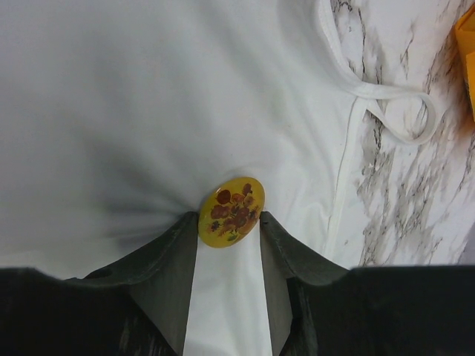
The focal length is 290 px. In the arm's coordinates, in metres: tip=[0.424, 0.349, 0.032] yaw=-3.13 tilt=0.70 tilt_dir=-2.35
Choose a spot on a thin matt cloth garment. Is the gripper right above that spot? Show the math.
Thin matt cloth garment: pixel (139, 104)
Spot straight below the gripper: (222, 213)
Error right in the picture ≈ -0.033 m
Error up in the picture ≈ 0.058 m
Picture right, in the arm's axes = (cos(yaw), sin(yaw)) = (cos(-3.13), sin(-3.13)) = (-1.000, -0.012)
Picture up, in the arm's axes = (-sin(yaw), cos(yaw)) = (0.012, -1.000)
Move = error right · picture right + error up · picture up = -0.033 · (-1.000, -0.012) + 0.058 · (0.012, -1.000) = (0.034, -0.058) m
Goal = tip + move = (0.424, 0.349) + (0.034, -0.058) = (0.458, 0.291) m
Length of the move = √(0.034² + (-0.058)²) = 0.067 m
Lined up (within 0.02 m)? 0.067 ≥ 0.02, so no
